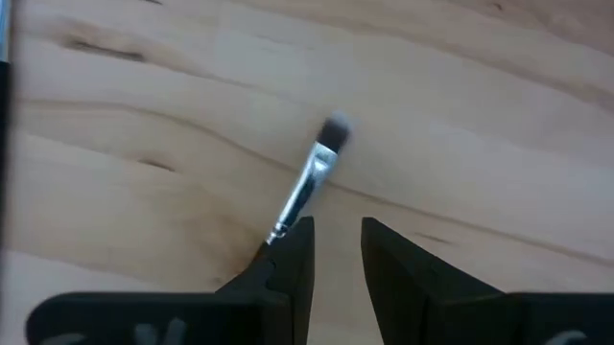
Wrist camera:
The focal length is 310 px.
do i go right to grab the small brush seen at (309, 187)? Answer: nope
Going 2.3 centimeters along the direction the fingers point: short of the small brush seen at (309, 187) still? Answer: nope
